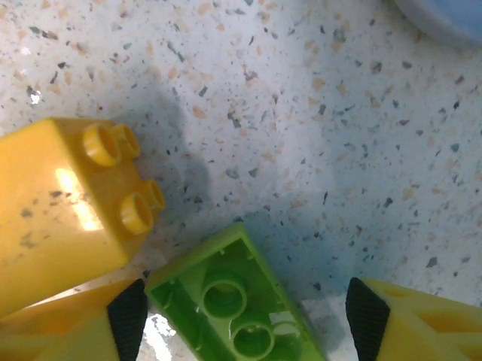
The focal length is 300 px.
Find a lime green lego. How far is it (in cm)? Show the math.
Pixel: (221, 296)
Edge pixels: (190, 347), (282, 288)
Apparent span = sqrt((282 - 190)^2 + (347 - 288)^2) = 109 px
Physical span: about 3.3 cm
Depth = focal length * physical span / apparent span = 300 * 3.3 / 109 = 9.1 cm
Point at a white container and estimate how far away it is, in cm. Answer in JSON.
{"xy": [453, 22], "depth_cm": 7.3}
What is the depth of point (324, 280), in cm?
9.7
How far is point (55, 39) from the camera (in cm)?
7.7
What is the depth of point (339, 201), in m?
0.092
